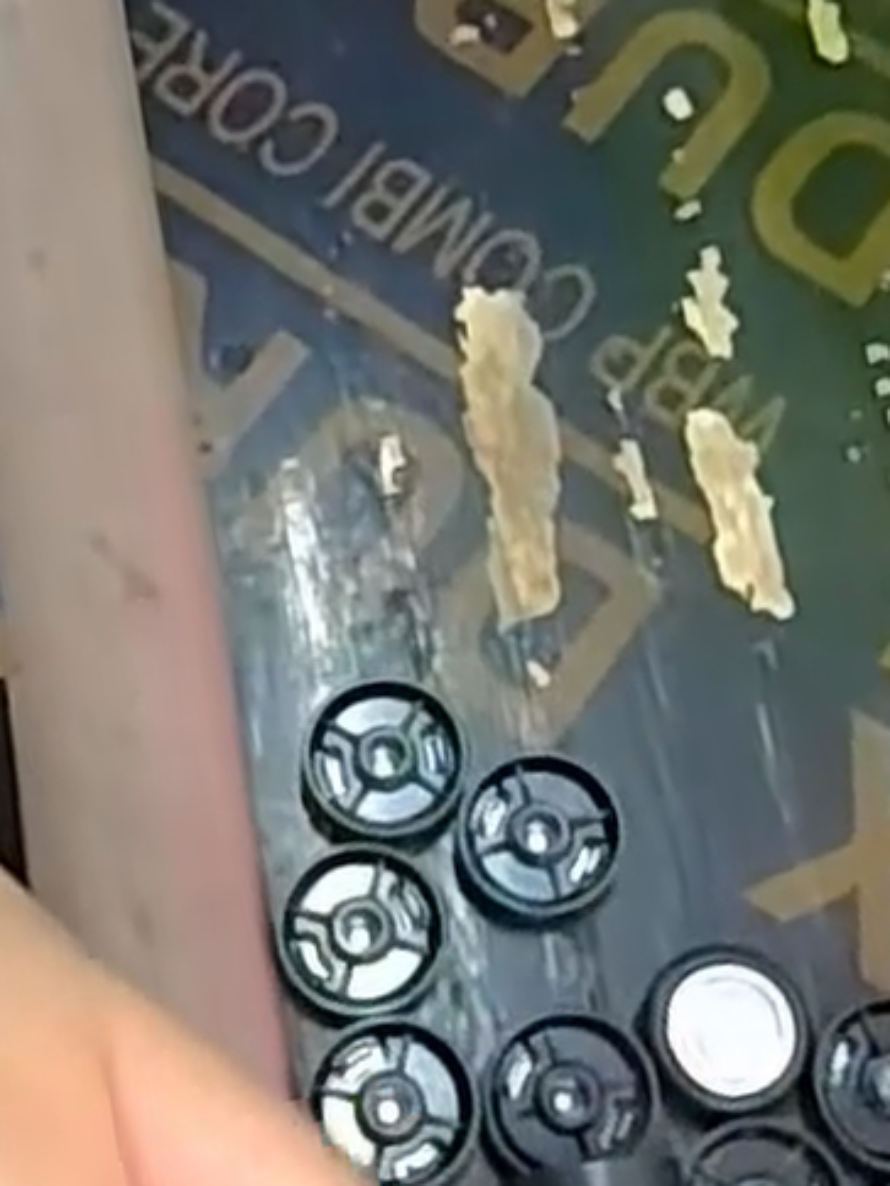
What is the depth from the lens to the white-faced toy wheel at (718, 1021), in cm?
26.7
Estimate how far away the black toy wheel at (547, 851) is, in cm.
27.7
